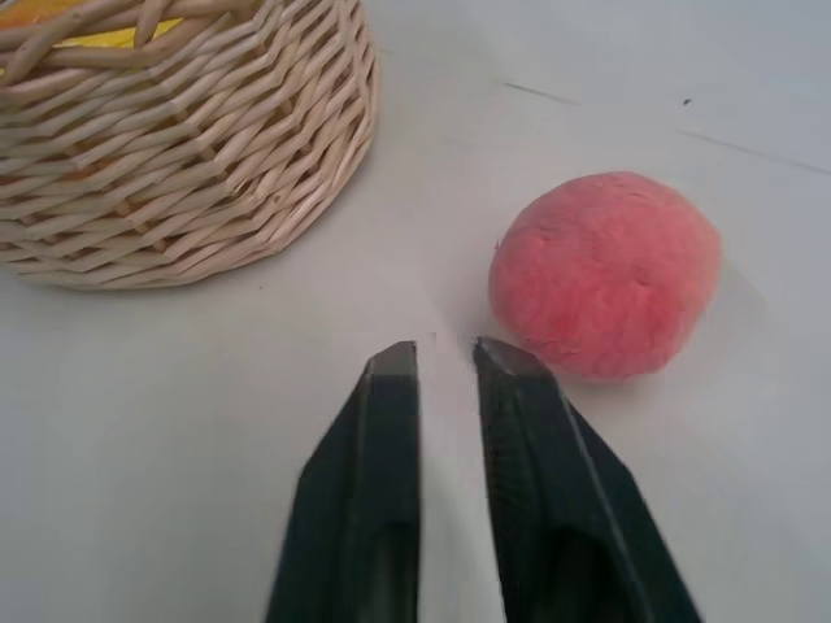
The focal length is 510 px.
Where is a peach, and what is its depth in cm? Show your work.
Location: (604, 273)
Endpoints: (518, 216), (691, 331)
Apparent size = √((691 - 518)² + (331 - 216)²) = 208 px
Actual size ≈ 5.8 cm
Distance from the camera = focal length · actual size / apparent size = 510 · 5.8 / 208 = 14.2 cm
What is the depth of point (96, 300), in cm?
22.3
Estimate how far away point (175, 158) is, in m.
0.16
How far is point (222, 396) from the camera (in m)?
0.19
